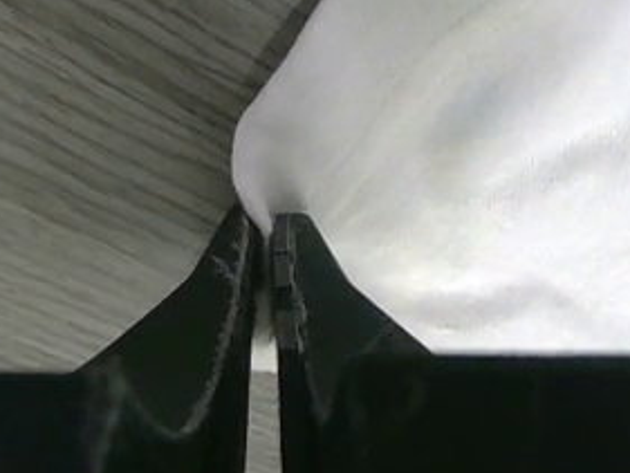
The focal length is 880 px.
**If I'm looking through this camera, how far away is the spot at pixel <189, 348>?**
The camera is 3.6 in from the spot at pixel <189, 348>.

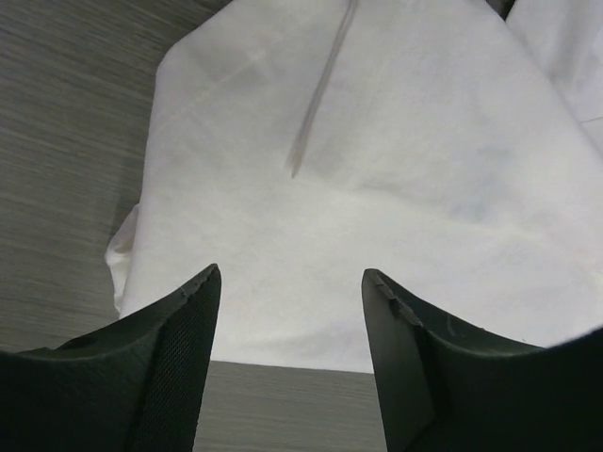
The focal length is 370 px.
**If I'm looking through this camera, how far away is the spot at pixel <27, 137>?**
The camera is 7.1 in from the spot at pixel <27, 137>.

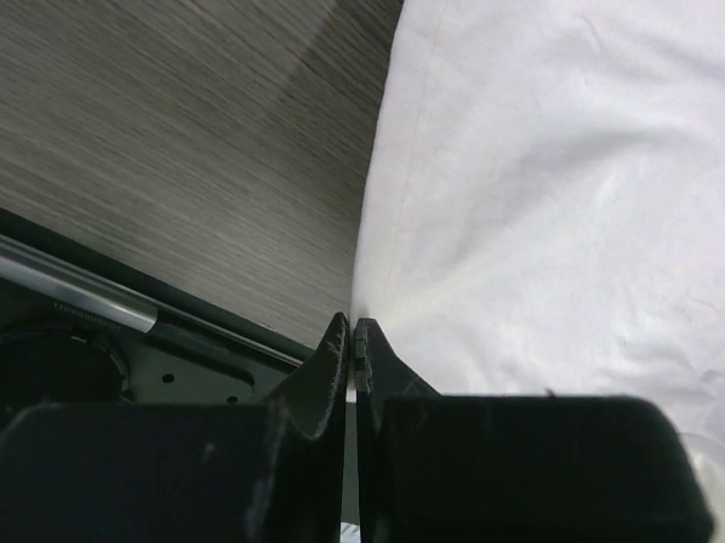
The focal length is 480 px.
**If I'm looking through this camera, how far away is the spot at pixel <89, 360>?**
The camera is 8.7 in from the spot at pixel <89, 360>.

